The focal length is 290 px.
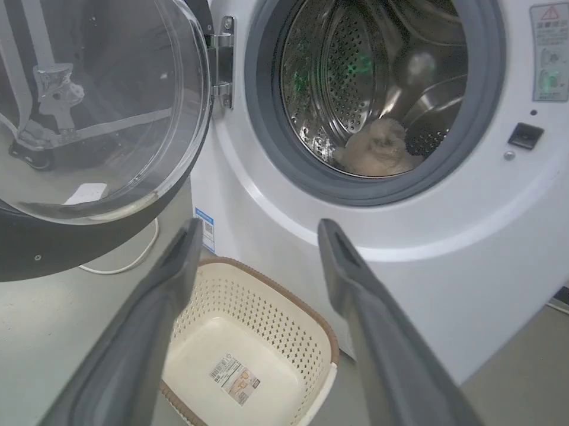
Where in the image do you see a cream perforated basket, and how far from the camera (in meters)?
(253, 302), 0.564 meters

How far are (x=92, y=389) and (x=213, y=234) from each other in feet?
2.14

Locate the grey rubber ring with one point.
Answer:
(262, 136)

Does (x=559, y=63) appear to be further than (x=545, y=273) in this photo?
No

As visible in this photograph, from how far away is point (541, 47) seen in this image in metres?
0.26

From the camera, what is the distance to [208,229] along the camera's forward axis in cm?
68.8

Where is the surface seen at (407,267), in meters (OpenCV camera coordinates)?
(0.164, 0.073, 0.408)

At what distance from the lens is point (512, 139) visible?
0.987 feet

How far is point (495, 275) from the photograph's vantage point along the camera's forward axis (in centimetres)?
34.4

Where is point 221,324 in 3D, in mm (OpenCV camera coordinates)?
(-133, 236, 601)

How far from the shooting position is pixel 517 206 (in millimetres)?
312

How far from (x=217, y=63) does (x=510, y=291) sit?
498 mm

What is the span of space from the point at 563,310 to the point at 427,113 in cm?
60.2

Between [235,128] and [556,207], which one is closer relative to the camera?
[556,207]

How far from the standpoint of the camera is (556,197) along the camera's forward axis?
283mm

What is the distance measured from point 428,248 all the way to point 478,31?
24.1 centimetres

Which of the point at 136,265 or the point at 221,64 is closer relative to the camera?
the point at 221,64

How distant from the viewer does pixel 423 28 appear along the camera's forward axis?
606 millimetres

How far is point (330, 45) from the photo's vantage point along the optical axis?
0.73 meters
